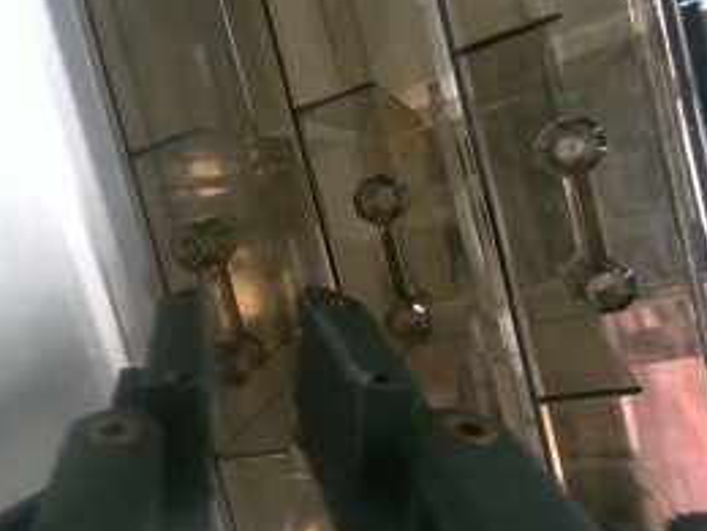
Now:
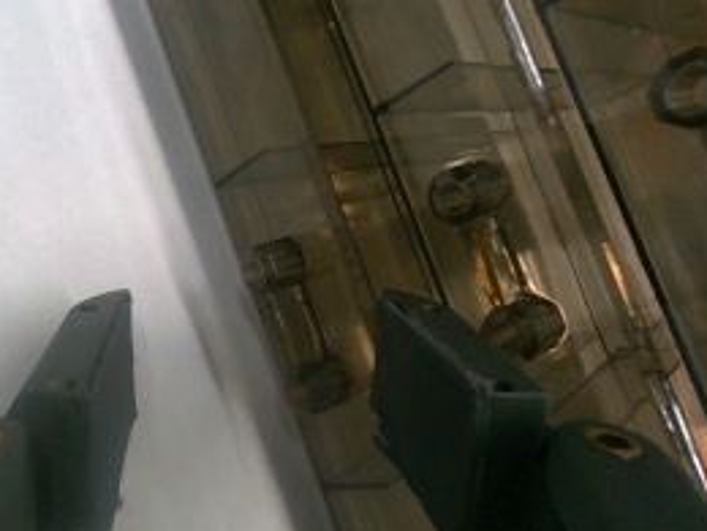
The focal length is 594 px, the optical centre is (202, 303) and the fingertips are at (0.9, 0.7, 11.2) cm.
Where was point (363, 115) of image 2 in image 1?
[286, 111]
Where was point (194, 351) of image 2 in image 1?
[108, 320]
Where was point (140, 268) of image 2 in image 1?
[63, 228]
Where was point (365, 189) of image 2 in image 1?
[277, 174]
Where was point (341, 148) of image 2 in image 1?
[259, 138]
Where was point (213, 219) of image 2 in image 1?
[119, 182]
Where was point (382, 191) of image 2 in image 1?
[292, 179]
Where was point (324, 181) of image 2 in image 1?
[247, 163]
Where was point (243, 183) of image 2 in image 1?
[163, 157]
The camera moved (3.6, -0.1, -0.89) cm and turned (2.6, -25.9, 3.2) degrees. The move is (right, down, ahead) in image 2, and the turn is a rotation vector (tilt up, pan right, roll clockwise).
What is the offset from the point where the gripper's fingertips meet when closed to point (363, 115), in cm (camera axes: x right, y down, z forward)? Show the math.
Same point in image 1: (286, 111)
Lens distortion: small
With the camera's turn undone = (286, 111) rotated by (-2.6, 25.9, -3.2) degrees = (584, 95)
Shift in x = 584 − 363 = 221 px
Pixels from centre = 584 − 202 = 382 px
Depth = (focal length × move right − pixels from centre × move ahead) / shift = (594 × 3.6 − 382 × (-0.89)) / 221 = (2138.4 − (-339.98)) / 221 = 2478.38 / 221 = 11.2 cm
Right of the camera = (x − centre x) × depth / focal length = (363 − 202) × 11.2 / 594 = 3.0 cm
Down from the camera = (y − centre y) × depth / focal length = (115 − 303) × 11.2 / 594 = -3.5 cm
From the fingertips = (right, down, depth) − fingertips = (3.0, -3.5, 11.2) − (0.9, 0.7, 11.2) = (2.1, -4.2, 0.0) cm
Between the fingers? no
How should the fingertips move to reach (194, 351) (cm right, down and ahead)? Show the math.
Same point in image 1: (108, 320)
Lens distortion: small
With the camera's turn undone = (108, 320) rotated by (-2.6, 25.9, -3.2) degrees = (385, 346)
Shift in x = 385 − 194 = 191 px
Pixels from centre = 385 − 202 = 183 px
Depth = (focal length × move right − pixels from centre × move ahead) / shift = (594 × 3.6 − 183 × (-0.89)) / 191 = (2138.4 − (-162.87)) / 191 = 2301.27 / 191 = 12.0 cm
Right of the camera = (x − centre x) × depth / focal length = (194 − 202) × 12.0 / 594 = -0.2 cm
Down from the camera = (y − centre y) × depth / focal length = (351 − 303) × 12.0 / 594 = 1.0 cm
From the fingertips = (right, down, depth) − fingertips = (-0.2, 1.0, 12.0) − (0.9, 0.7, 11.2) = (-1.1, 0.3, 0.8) cm
Between the fingers? maybe
